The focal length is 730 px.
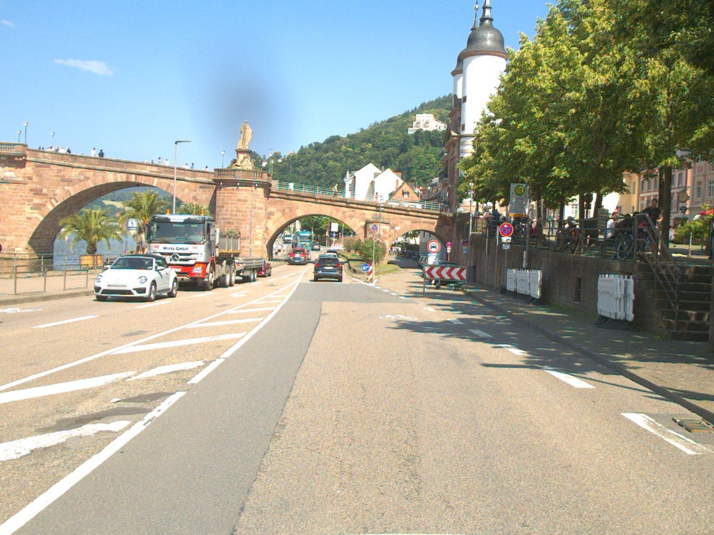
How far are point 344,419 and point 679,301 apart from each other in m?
9.38

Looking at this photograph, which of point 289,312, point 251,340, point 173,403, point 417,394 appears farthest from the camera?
point 289,312

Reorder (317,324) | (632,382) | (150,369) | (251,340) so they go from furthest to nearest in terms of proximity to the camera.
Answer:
(317,324) → (251,340) → (150,369) → (632,382)

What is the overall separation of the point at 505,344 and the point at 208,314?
8225mm

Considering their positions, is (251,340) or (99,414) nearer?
(99,414)

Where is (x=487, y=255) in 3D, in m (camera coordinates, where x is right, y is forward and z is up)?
(7.59, 42.44, 0.70)

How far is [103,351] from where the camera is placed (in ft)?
36.7

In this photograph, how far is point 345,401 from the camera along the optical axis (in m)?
7.68

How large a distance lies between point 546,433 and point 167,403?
3.76 metres

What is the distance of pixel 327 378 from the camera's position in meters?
9.11

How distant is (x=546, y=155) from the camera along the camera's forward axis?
2464 centimetres

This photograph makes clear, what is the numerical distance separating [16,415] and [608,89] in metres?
15.3

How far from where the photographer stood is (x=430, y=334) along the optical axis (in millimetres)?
14410

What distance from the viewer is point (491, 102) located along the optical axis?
3331cm

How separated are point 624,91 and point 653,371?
838cm

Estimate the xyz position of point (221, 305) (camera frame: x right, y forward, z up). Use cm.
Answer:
(-390, 2116, -105)

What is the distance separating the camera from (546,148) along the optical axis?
24.7 m

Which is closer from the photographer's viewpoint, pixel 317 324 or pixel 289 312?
pixel 317 324

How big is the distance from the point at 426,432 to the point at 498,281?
3231 centimetres

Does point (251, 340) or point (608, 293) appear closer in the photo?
point (251, 340)

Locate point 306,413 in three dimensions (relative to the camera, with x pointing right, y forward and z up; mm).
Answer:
(-490, 7071, -1342)

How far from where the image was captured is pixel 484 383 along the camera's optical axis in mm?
8717

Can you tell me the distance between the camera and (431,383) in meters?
8.77
